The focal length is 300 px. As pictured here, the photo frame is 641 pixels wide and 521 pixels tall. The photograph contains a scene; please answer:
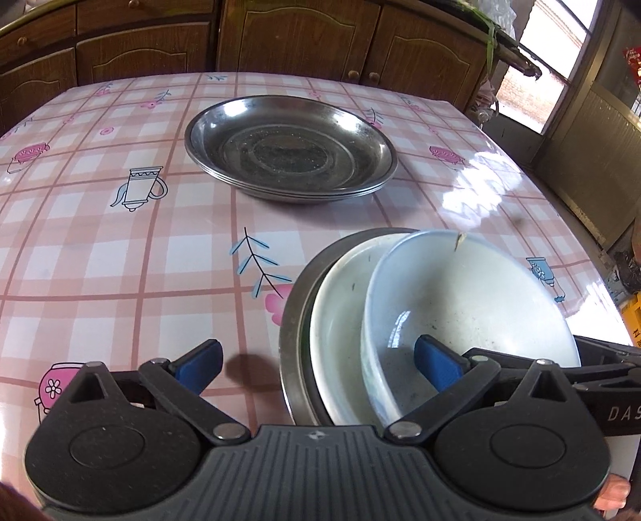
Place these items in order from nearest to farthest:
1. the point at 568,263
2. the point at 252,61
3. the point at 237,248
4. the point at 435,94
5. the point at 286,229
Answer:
1. the point at 237,248
2. the point at 286,229
3. the point at 568,263
4. the point at 252,61
5. the point at 435,94

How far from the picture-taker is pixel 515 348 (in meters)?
0.138

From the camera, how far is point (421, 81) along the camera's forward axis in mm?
672

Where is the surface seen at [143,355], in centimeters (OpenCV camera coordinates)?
(-10.1, 4.8, 14.7)

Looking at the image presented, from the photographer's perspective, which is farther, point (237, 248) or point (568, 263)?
point (568, 263)

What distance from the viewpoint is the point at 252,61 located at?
0.571m

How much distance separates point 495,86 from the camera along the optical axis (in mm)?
1117

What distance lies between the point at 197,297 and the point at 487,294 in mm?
177

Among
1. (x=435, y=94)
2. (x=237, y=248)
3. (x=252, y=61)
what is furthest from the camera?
(x=435, y=94)

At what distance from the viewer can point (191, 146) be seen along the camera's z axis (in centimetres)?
22.4

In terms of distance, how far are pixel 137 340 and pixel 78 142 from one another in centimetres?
28.8

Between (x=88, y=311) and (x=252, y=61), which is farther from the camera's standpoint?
(x=252, y=61)

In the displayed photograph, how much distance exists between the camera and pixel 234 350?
0.163 m

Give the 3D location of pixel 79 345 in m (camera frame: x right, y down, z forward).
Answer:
(-0.148, 0.045, 0.138)

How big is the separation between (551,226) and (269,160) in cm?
40.9

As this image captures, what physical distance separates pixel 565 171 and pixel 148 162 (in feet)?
8.008

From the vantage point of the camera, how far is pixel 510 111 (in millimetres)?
1455

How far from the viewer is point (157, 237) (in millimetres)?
199

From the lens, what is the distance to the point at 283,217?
23.5 cm

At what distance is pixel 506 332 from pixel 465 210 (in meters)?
0.200

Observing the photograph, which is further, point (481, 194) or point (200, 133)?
point (481, 194)

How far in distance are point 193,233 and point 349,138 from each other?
214mm

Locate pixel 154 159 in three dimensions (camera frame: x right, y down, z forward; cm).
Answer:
(-16.5, -11.4, 25.2)
